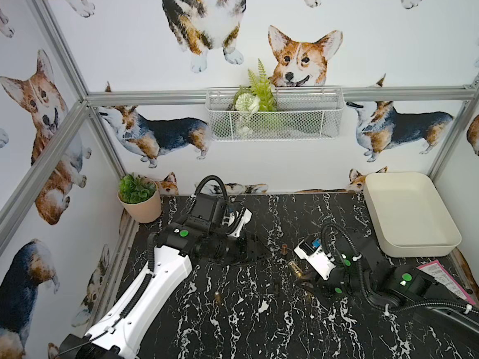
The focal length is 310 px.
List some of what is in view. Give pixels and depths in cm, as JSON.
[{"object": "cream plastic tray", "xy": [415, 231], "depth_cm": 76.9}]
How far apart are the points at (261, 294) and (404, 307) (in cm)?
52.4
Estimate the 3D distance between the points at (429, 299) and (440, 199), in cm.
74.6
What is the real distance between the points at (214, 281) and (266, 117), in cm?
53.1
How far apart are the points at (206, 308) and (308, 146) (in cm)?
65.5
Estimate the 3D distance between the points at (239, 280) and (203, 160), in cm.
47.2
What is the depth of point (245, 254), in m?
0.657
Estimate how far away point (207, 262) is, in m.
1.043
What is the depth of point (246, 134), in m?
0.917
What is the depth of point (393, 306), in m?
0.517
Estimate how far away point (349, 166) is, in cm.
115.8
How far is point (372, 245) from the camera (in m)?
0.546
